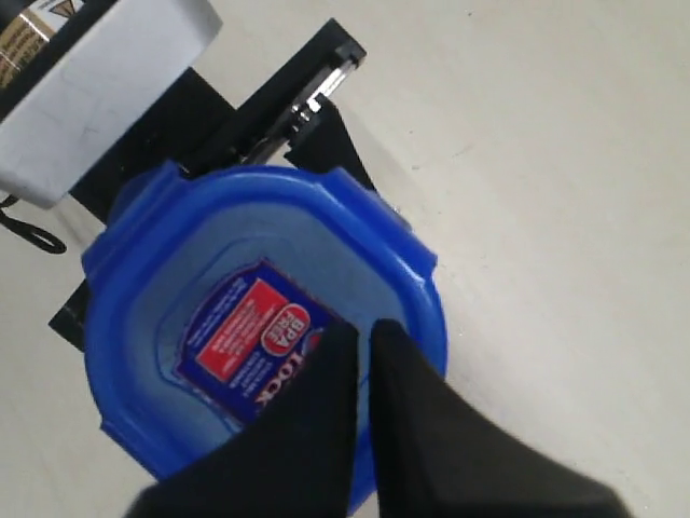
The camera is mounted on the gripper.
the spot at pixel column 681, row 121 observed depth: 296mm.
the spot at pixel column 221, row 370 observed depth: 132mm.
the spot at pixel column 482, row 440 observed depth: 69mm.
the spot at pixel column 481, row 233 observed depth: 302mm.
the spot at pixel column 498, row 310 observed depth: 296mm.
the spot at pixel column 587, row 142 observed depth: 301mm.
